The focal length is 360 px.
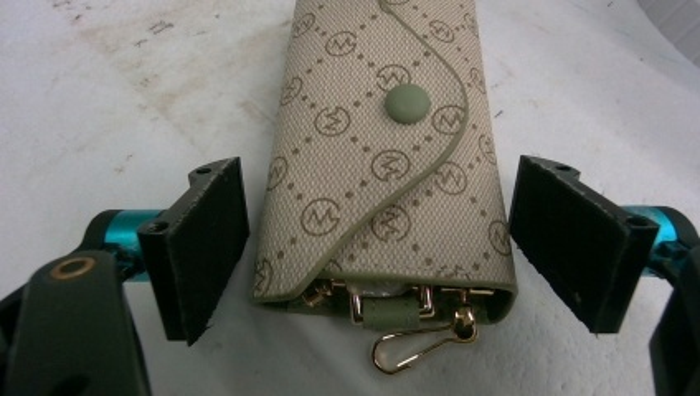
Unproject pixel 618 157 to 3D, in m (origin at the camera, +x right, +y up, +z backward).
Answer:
(0.091, 0.014, -0.120)

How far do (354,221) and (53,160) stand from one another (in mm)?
94

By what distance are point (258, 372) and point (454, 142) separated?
69 millimetres

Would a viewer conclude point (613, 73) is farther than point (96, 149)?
Yes

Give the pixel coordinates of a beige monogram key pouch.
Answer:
[388,155]

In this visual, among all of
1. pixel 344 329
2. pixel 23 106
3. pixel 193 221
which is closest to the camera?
pixel 193 221

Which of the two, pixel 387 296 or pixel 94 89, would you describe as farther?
pixel 94 89

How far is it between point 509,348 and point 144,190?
10.7 cm

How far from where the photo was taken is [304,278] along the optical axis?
0.068 metres

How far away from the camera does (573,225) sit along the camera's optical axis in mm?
72

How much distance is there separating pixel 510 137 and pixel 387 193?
0.069 metres

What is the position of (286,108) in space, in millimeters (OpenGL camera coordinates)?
(-16, 22, -90)

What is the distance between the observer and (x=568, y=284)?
7.5 centimetres

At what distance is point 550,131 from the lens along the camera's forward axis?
4.85 inches

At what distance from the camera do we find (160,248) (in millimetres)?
61

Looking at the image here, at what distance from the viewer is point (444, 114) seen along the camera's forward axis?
0.267 ft

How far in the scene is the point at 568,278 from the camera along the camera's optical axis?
0.075m

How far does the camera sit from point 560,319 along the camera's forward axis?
96mm
